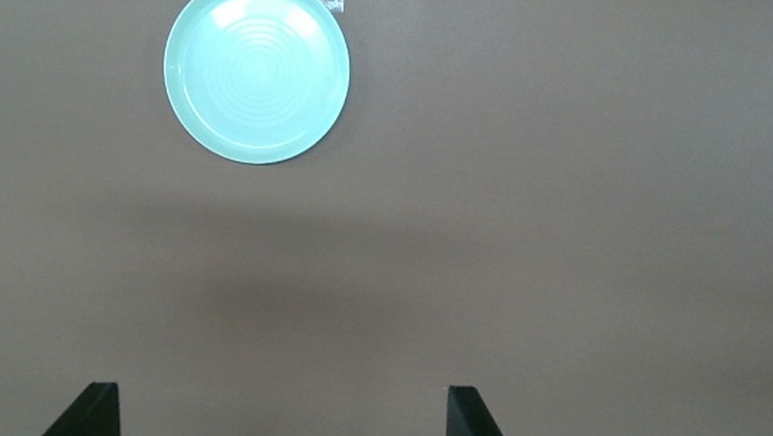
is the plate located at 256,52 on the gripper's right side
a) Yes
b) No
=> b
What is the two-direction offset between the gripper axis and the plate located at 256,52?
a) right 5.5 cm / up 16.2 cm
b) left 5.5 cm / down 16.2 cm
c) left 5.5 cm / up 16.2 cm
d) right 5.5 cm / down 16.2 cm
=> c
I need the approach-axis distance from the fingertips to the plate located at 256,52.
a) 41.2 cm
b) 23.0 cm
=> a
